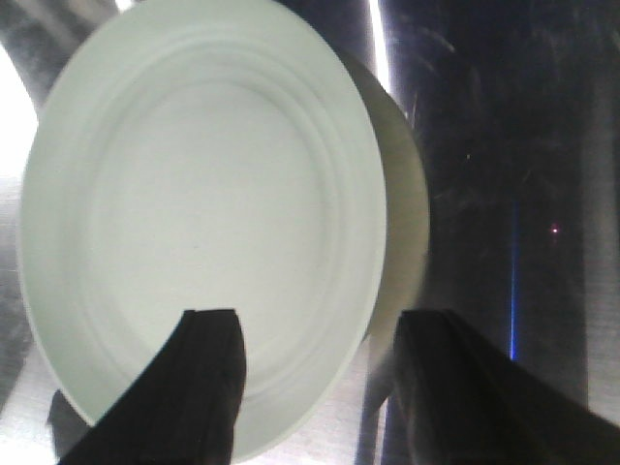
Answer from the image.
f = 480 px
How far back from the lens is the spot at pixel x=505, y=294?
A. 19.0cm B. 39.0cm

A

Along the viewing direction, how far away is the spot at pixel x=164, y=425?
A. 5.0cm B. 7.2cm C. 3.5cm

B

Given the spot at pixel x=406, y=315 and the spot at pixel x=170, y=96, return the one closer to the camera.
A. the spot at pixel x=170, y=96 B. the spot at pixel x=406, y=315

B

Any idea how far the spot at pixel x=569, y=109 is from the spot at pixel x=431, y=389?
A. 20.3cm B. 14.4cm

B

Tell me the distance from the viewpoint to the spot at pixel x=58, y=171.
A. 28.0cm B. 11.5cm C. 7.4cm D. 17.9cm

A

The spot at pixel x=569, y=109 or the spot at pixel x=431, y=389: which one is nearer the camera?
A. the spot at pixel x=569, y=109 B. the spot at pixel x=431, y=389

B

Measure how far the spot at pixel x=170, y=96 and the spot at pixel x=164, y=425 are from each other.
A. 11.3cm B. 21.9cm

B

